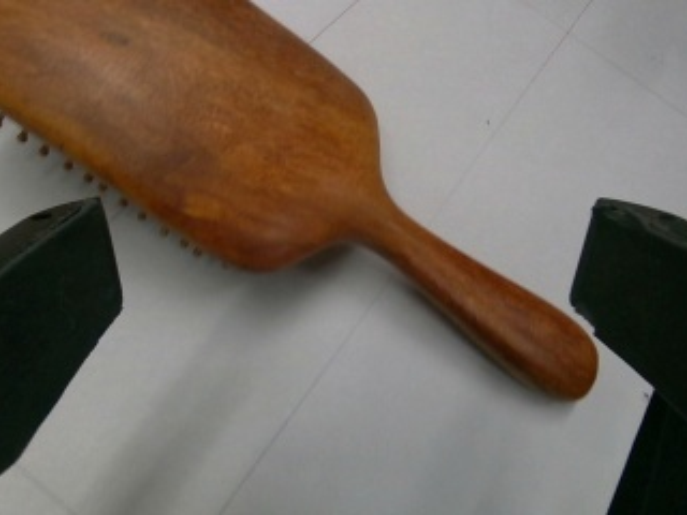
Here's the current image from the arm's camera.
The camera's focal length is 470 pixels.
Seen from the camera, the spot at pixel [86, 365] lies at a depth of 14.4 centimetres.
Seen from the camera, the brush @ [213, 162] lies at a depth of 13.5 centimetres.
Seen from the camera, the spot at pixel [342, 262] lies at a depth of 17.7 centimetres.
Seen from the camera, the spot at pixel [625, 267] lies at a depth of 8.3 centimetres.
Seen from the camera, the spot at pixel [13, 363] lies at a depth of 6.2 centimetres.
